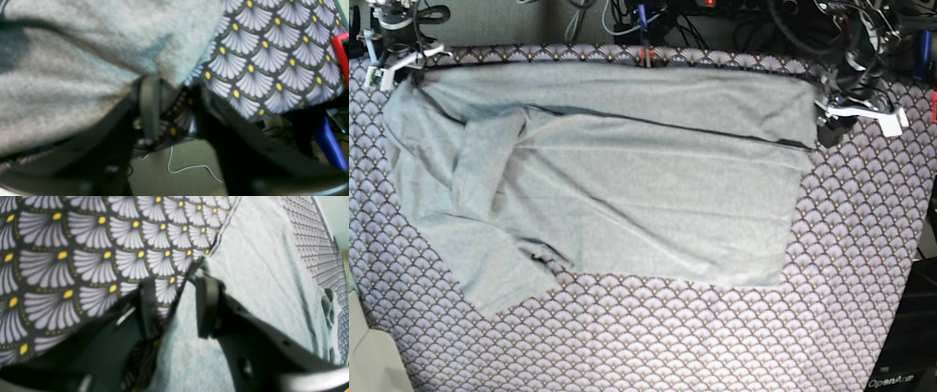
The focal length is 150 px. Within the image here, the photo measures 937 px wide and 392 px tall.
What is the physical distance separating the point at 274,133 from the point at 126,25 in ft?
3.402

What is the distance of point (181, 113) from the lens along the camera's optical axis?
12.7 centimetres

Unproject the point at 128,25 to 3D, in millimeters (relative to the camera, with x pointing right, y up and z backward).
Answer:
(-35, 55, -111)

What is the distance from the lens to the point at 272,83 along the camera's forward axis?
158 mm

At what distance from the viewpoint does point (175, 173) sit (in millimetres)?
802

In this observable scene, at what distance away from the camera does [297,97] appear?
0.163 m

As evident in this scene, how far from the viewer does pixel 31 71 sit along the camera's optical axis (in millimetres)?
98

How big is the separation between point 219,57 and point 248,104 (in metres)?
0.057

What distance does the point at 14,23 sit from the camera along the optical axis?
0.106 metres

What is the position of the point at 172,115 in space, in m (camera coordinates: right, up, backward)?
(-0.002, -0.015, -0.127)

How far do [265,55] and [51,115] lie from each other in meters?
0.201

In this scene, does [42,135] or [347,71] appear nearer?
[42,135]

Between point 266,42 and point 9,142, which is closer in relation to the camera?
point 9,142

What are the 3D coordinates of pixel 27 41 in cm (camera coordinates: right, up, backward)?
(-10.2, 3.9, -10.1)

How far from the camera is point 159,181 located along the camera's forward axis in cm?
79.0

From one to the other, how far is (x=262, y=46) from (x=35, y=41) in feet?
0.658

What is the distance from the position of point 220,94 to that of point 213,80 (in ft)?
0.051

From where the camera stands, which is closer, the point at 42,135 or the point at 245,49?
the point at 42,135

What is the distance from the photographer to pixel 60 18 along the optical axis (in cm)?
10.4

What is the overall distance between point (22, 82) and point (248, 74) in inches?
7.34

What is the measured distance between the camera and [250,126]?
0.217ft
